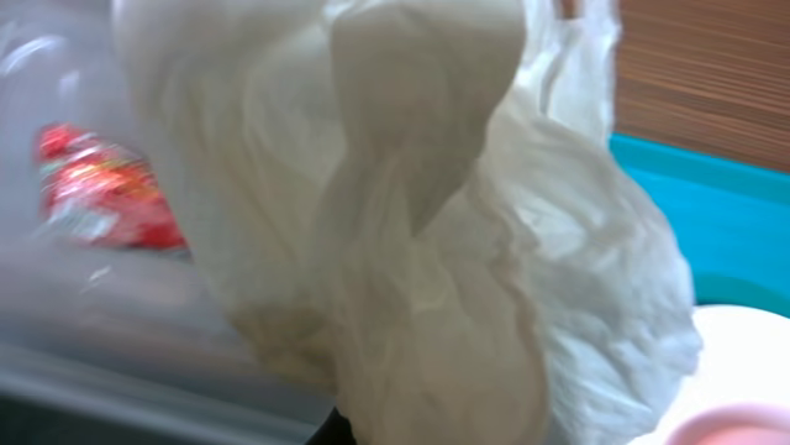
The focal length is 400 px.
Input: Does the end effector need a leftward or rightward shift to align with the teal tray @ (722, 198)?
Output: Right.
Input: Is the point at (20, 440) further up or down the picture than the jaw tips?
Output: In the picture, the point at (20, 440) appears further down.
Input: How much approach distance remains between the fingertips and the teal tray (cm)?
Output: Still 16.8 cm.
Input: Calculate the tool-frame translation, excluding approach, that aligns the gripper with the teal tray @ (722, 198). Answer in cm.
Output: Go 21.2 cm right and 2.6 cm down.
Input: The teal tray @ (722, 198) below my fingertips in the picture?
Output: No.
